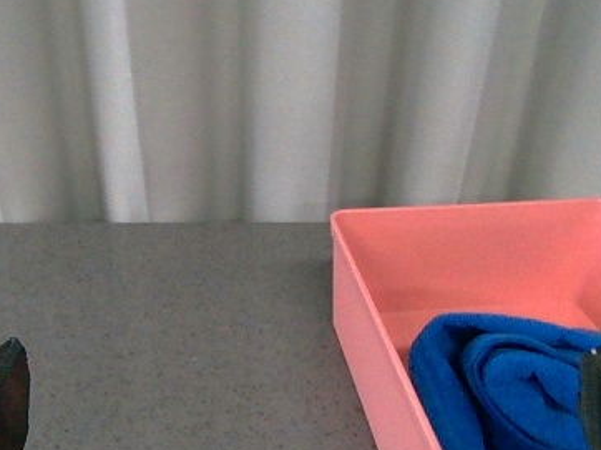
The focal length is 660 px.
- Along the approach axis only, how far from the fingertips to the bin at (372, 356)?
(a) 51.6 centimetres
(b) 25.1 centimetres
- b
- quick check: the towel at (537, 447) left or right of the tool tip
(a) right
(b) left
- a
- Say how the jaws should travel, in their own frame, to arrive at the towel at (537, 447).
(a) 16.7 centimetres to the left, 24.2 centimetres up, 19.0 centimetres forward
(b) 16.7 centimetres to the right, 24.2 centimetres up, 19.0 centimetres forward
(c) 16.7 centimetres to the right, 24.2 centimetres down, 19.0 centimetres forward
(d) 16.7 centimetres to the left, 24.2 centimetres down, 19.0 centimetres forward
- c
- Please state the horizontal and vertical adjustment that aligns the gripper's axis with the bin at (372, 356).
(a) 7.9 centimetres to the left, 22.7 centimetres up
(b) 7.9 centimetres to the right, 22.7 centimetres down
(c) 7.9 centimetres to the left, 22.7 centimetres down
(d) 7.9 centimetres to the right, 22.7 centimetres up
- b
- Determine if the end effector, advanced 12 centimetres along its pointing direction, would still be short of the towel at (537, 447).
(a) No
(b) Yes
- b
